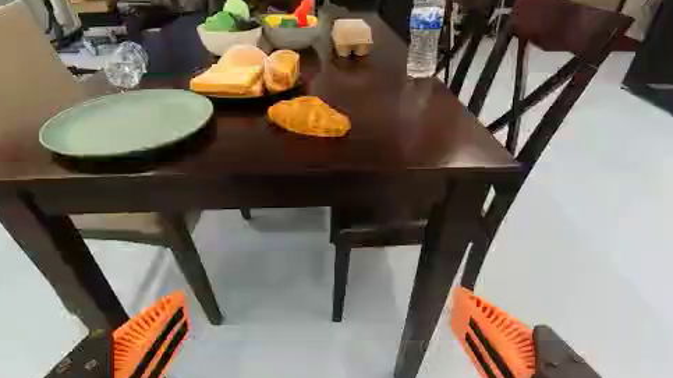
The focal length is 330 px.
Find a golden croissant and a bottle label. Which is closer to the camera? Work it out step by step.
Golden croissant: at (310, 117), depth ≈ 50.3 cm
Bottle label: at (424, 18), depth ≈ 65.9 cm
Depths: 50.3 < 65.9
Closer: golden croissant
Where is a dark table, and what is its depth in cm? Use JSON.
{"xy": [407, 134], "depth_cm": 52.3}
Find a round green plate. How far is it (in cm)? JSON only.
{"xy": [128, 123], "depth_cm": 55.1}
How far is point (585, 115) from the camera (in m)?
2.296
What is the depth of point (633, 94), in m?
2.622
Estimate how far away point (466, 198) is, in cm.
49.4
